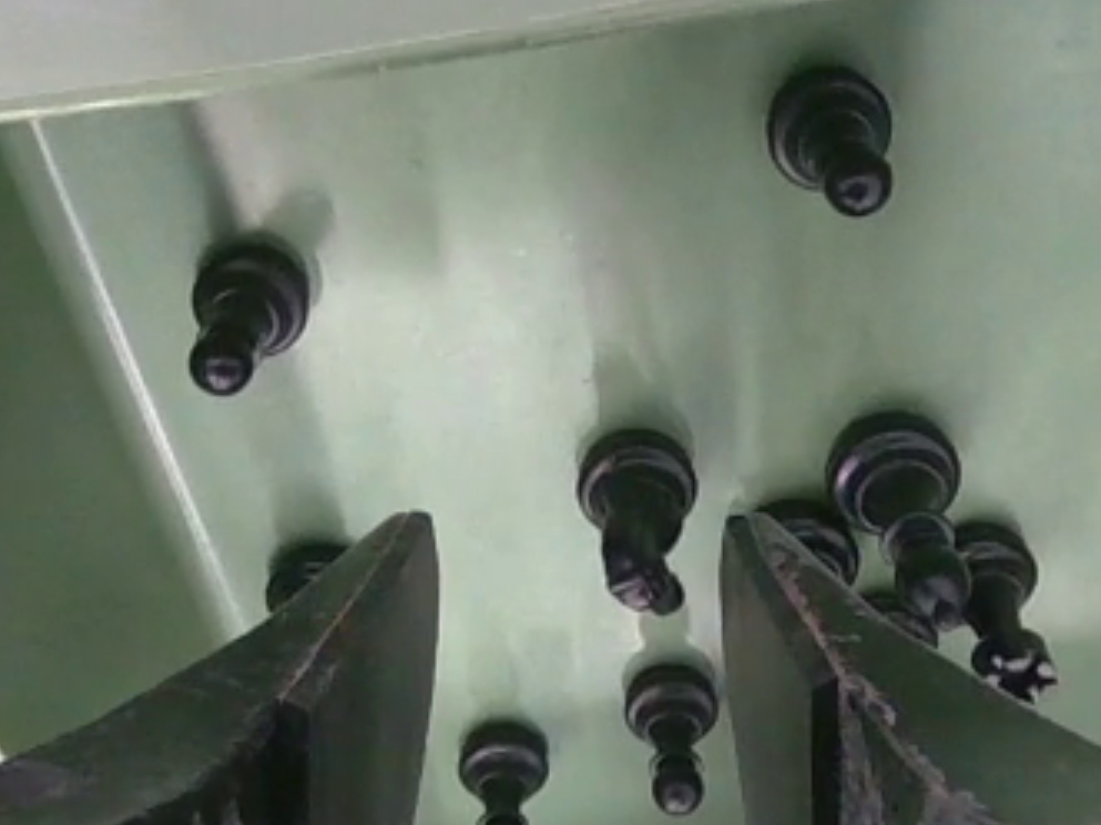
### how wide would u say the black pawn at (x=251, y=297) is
1.5cm.

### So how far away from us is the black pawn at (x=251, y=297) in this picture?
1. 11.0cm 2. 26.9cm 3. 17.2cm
3. 17.2cm

